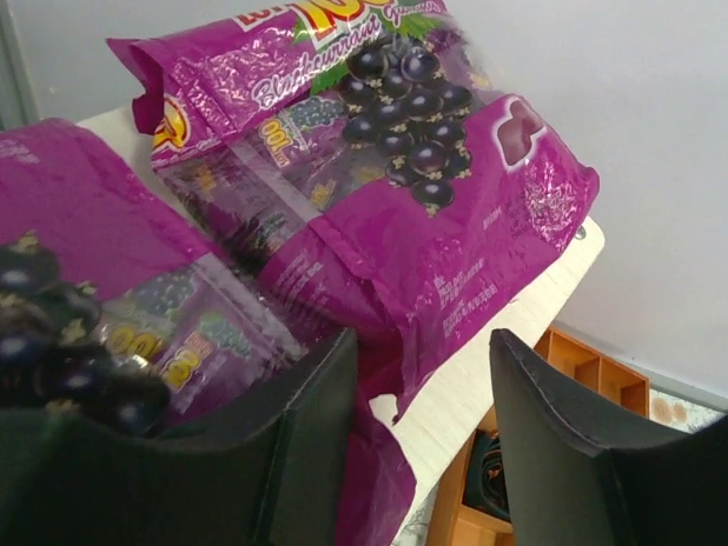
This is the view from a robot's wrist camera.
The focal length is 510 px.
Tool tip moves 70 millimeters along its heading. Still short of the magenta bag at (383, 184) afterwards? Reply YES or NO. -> NO
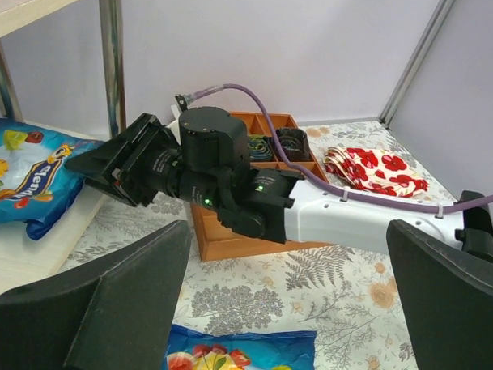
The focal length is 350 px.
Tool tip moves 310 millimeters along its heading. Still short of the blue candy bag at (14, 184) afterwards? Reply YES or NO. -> NO
